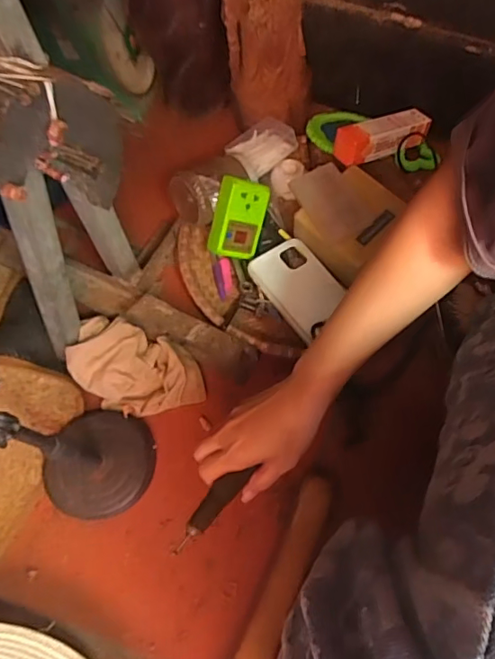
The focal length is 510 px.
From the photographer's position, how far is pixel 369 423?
0.558 meters

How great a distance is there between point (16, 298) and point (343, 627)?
1.903ft

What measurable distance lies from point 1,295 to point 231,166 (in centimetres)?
31.5

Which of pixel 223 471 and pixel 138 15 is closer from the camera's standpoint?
pixel 223 471

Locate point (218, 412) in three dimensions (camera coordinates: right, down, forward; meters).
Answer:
(-0.027, 0.095, 0.602)

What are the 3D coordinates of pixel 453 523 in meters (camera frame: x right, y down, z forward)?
(0.079, 0.074, 0.183)

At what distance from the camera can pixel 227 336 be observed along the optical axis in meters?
0.585

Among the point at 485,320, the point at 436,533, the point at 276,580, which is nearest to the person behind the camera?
the point at 436,533

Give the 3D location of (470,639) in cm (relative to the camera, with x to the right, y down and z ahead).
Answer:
(6.1, 8.4, 13.0)

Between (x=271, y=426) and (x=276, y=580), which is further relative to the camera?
(x=276, y=580)

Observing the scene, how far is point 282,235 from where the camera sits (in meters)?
0.647

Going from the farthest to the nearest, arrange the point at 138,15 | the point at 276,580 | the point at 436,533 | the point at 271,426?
the point at 138,15 → the point at 276,580 → the point at 271,426 → the point at 436,533

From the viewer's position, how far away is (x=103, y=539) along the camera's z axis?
556 mm

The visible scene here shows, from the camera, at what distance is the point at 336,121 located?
2.413 ft

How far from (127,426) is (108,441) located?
0.025 m

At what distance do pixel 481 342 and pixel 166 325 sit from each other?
35.8cm

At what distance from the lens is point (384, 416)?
0.558m

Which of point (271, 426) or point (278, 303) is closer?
point (271, 426)

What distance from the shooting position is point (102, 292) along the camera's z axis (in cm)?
66.1

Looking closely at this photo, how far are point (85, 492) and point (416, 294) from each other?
0.387 m

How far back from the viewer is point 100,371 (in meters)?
0.594

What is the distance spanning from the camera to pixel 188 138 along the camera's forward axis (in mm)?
780

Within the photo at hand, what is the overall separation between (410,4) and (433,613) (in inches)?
26.61
